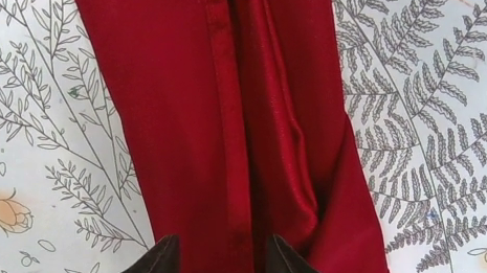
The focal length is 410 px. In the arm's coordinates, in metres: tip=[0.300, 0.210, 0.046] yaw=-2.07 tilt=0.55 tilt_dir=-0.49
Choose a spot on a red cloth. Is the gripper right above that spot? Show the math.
Red cloth: pixel (221, 72)
Spot straight below the gripper: (222, 229)
Error right in the image ≈ 0.000 m
Error up in the image ≈ 0.059 m
Image right, in the arm's axes = (cos(yaw), sin(yaw)) = (cos(-2.07), sin(-2.07)) = (-0.479, -0.878)
Image up, in the arm's axes = (-sin(yaw), cos(yaw)) = (0.878, -0.479)
Move = error right * image right + error up * image up = 0.000 * (-0.479, -0.878) + 0.059 * (0.878, -0.479) = (0.052, -0.028) m
Target = tip + move = (0.300, 0.210) + (0.052, -0.028) = (0.352, 0.182) m
Distance to move = sqrt(0.052^2 + (-0.028)^2) = 0.059 m
Lined up (within 0.02 m)? 0.059 >= 0.02, so no
